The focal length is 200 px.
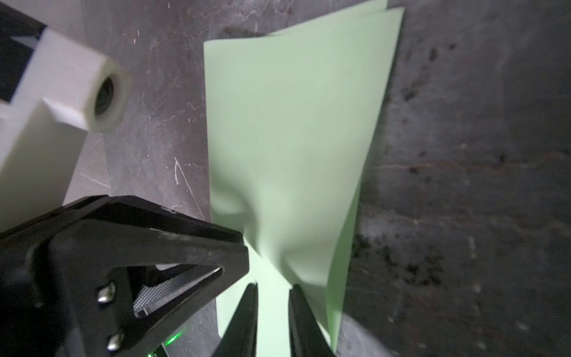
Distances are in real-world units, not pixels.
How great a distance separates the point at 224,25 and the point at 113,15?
0.23 meters

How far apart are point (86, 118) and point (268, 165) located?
0.08 metres

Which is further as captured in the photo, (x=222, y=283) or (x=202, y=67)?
(x=202, y=67)

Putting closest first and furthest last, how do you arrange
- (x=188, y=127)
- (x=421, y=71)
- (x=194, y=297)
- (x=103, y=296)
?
(x=421, y=71)
(x=103, y=296)
(x=194, y=297)
(x=188, y=127)

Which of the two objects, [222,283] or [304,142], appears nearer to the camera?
[304,142]

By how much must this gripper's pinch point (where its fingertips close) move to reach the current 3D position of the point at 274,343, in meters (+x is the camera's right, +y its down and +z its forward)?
(0.001, 0.047, 0.031)

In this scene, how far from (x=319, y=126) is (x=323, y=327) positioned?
0.09m

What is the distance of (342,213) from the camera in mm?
82

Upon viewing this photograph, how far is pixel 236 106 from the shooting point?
11.2cm

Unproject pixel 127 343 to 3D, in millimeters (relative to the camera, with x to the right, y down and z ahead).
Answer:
(-65, 68, 89)

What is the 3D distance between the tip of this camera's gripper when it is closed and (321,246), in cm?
3.1

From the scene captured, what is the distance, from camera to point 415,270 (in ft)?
0.23

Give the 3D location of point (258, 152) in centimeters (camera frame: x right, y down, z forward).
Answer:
(-0.8, -1.3, 10.5)

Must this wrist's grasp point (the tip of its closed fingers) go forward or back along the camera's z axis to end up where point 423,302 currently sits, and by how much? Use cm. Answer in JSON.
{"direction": "back", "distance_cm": 2.5}

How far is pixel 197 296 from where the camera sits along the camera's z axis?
0.337 feet

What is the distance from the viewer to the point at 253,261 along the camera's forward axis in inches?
4.88

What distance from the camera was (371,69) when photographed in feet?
0.22

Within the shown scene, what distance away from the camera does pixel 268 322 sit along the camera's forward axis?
0.12m

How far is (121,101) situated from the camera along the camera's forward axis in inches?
3.98

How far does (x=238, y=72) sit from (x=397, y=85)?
7.7 centimetres

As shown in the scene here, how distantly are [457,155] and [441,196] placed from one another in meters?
0.01

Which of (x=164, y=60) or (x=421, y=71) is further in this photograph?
(x=164, y=60)

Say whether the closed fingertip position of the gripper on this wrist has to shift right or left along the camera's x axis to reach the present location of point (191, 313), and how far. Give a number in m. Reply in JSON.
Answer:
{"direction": "left", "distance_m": 0.041}

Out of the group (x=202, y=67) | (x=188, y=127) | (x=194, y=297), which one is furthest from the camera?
(x=188, y=127)

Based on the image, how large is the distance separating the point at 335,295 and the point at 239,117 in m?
0.10

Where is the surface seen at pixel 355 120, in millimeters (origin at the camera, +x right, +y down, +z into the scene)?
(30, -20, 73)

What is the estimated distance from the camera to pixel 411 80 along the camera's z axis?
0.06 meters
